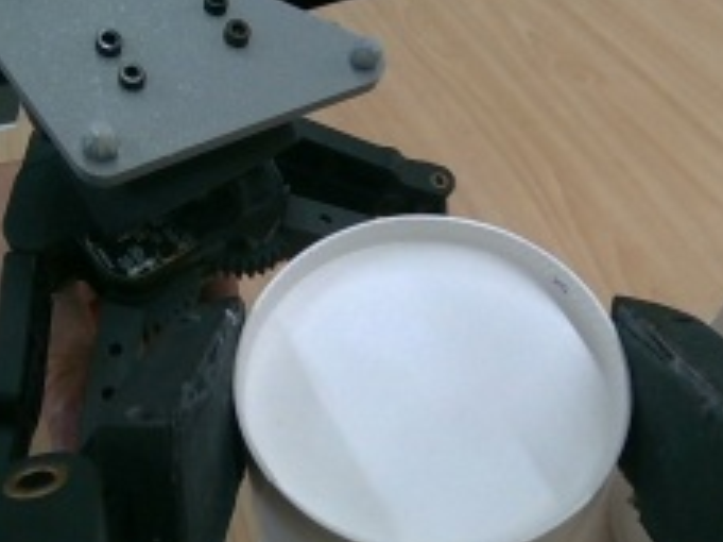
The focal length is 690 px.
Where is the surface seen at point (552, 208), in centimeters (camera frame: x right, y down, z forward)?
(10.5, -3.4, 38.0)

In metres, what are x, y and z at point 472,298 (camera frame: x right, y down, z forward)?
(0.015, 0.004, 0.095)

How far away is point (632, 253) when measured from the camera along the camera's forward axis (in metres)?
0.356

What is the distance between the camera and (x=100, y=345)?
0.157 metres

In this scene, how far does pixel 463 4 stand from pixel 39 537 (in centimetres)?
52.5

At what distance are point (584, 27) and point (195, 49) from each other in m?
0.438

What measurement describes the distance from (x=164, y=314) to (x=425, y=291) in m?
0.088

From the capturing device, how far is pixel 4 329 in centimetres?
14.7

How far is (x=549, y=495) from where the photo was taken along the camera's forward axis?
0.254 feet

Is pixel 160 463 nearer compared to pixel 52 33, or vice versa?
pixel 160 463

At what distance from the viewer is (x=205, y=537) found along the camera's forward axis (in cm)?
7.5

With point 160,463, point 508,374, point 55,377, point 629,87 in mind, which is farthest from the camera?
point 629,87

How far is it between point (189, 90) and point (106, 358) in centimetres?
7.0

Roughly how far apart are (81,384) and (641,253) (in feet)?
0.939

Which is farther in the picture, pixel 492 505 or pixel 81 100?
pixel 81 100

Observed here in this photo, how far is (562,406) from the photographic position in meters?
0.085

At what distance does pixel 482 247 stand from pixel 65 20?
0.247ft

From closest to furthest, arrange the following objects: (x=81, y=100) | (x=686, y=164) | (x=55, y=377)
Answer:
(x=81, y=100) < (x=55, y=377) < (x=686, y=164)

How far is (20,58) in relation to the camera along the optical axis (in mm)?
110

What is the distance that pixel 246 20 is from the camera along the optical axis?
4.79 inches

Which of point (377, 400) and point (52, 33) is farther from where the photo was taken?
point (52, 33)

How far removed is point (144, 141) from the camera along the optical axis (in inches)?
4.39

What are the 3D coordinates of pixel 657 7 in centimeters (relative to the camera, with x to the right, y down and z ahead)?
(21.1, -18.7, 50.1)
